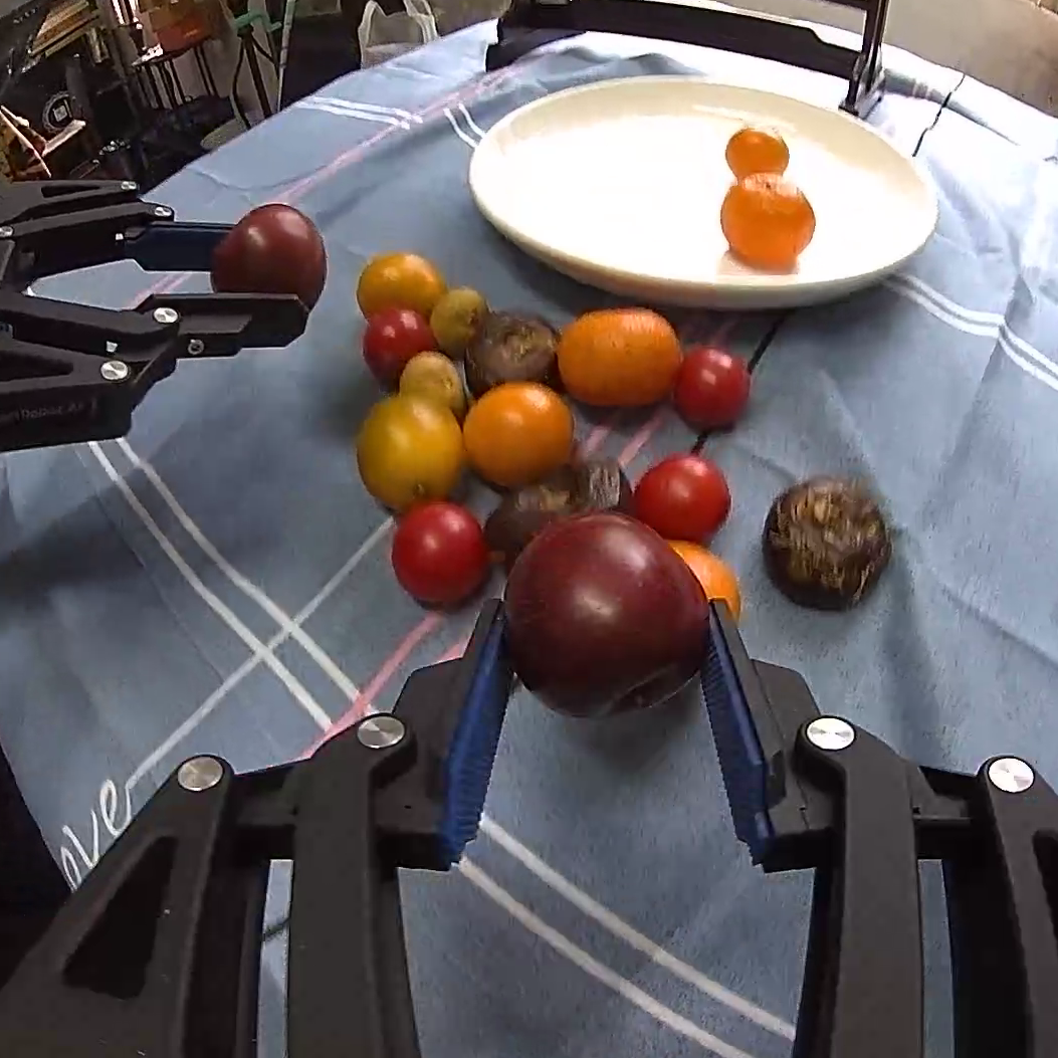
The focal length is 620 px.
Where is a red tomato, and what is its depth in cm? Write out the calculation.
Location: (684, 498)
Endpoints: (648, 470), (720, 524)
Size in the image = √((720 - 648)² + (524 - 470)²) = 90 px
Real size ≈ 2.8 cm
Distance = focal length · real size / size in the image = 620 · 2.8 / 90 = 19.3 cm
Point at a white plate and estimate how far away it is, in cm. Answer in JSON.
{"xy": [612, 177], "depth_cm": 34.0}
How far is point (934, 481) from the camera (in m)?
0.213
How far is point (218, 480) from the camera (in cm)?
21.8
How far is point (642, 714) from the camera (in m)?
0.167
